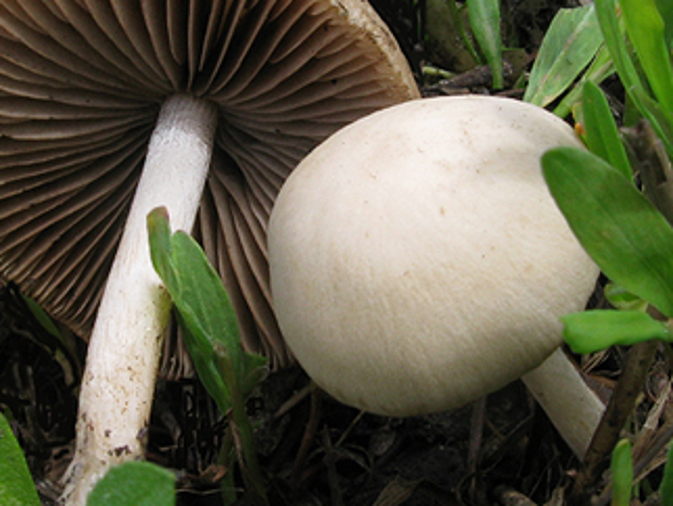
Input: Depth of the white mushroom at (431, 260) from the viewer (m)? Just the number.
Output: 0.106
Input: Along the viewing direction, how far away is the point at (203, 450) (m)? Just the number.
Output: 0.135
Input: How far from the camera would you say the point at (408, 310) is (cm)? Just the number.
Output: 10.5
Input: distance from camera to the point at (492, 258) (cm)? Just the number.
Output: 10.5
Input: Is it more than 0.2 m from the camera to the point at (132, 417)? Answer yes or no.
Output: no
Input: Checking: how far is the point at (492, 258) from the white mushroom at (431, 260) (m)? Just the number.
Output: 0.005
